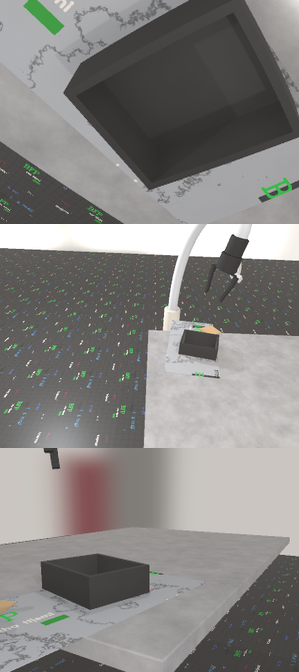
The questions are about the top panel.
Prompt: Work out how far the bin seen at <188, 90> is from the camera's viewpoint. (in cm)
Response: 32.9

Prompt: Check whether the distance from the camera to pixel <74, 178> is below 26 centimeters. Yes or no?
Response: No.

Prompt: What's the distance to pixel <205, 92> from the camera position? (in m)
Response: 0.328

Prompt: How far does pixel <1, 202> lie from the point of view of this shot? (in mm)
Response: 1587

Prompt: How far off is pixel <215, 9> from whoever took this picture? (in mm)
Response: 231

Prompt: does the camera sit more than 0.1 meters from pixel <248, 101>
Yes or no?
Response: Yes.

